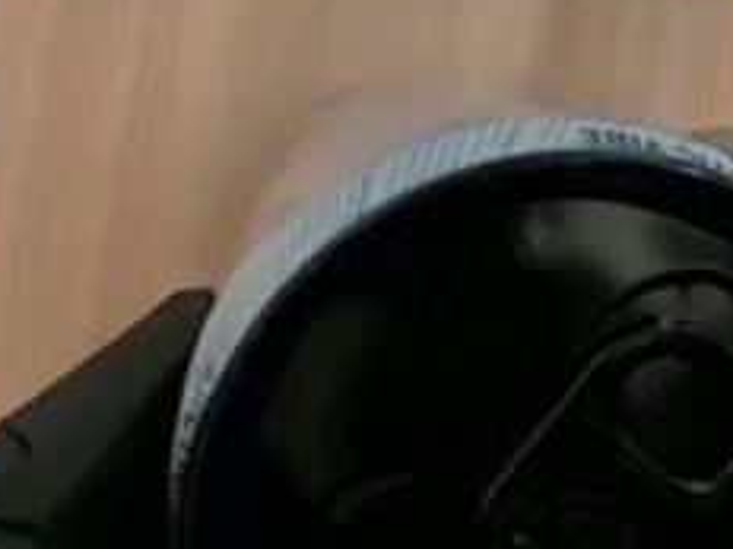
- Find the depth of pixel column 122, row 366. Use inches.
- 3.4 inches
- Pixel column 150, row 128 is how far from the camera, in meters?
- 0.233 meters
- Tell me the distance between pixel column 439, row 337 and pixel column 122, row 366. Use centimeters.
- 2.8 centimeters
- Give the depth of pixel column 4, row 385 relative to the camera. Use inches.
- 9.1 inches
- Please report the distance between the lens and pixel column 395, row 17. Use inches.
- 9.4 inches
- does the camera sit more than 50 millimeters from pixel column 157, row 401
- yes
